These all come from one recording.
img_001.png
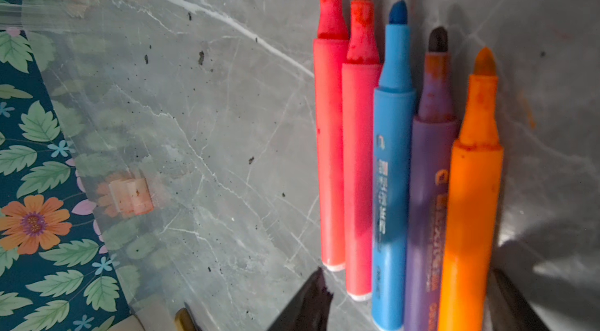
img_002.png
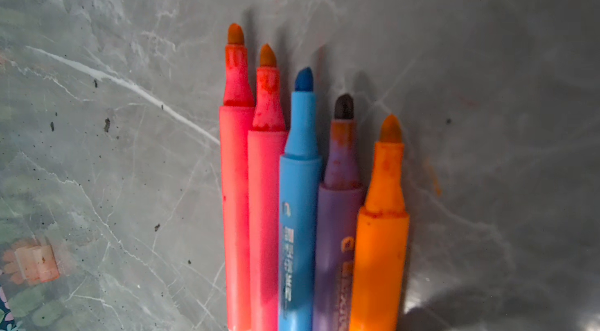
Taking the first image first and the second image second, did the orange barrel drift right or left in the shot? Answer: Left
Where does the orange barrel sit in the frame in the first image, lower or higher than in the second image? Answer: Higher
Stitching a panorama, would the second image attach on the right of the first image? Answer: Yes
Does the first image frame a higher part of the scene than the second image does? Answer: No
